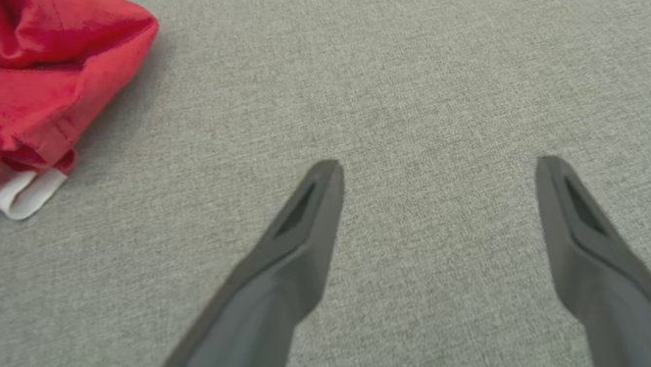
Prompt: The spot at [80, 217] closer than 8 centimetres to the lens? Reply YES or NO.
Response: NO

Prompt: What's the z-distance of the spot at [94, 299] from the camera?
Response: 18.5 centimetres, roughly.

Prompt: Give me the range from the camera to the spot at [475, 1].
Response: 24.9 centimetres, roughly.

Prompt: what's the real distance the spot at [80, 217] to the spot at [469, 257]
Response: Best guess: 14.8 centimetres.

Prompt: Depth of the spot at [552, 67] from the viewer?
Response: The spot at [552, 67] sits about 20.6 centimetres away.

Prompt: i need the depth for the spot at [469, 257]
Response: It's 16.3 centimetres away.

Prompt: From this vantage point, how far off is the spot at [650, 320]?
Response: Roughly 6.4 centimetres.

